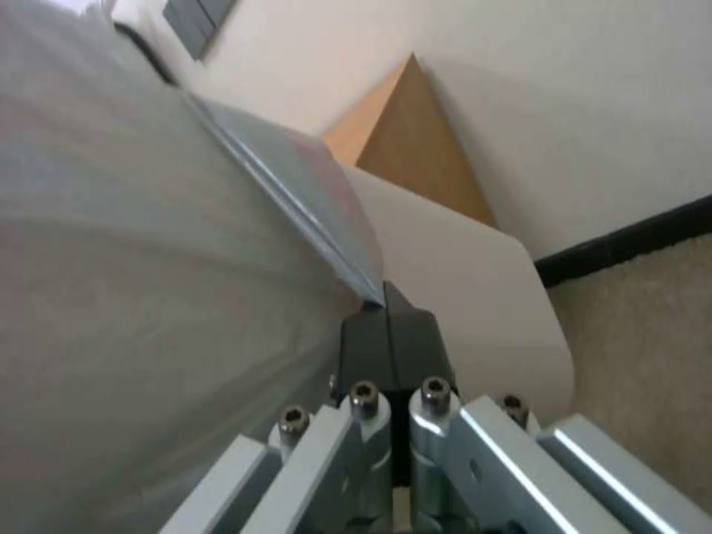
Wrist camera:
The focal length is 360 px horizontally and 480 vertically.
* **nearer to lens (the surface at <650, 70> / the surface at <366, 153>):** the surface at <366, 153>
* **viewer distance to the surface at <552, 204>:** 63.7 cm
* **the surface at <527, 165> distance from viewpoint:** 61.6 cm
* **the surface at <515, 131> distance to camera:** 59.5 cm
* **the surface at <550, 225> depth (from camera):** 65.7 cm
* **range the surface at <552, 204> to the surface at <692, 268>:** 21.1 cm
